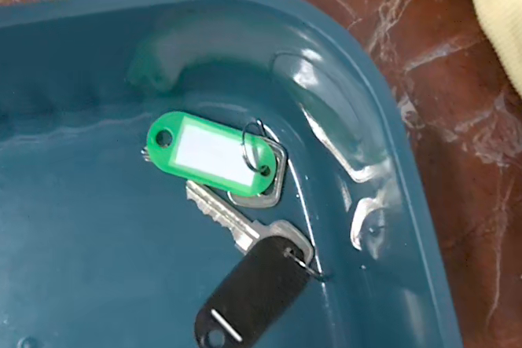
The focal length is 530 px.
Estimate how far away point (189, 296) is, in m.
0.191
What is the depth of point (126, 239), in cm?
19.2
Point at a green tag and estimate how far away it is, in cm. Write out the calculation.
Pixel: (215, 155)
Edge pixels: (147, 135), (274, 172)
Apparent span = sqrt((274 - 147)**2 + (172 - 135)**2) = 132 px
Actual span ~ 4.8 cm
Depth = focal length * actual span / apparent span = 530 * 4.8 / 132 = 19.3 cm
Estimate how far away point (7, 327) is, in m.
0.182
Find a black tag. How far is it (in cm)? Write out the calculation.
Pixel: (251, 298)
Edge pixels: (225, 278), (275, 321)
Apparent span = sqrt((275 - 225)**2 + (321 - 278)**2) = 66 px
Actual span ~ 2.3 cm
Depth = focal length * actual span / apparent span = 530 * 2.3 / 66 = 18.5 cm
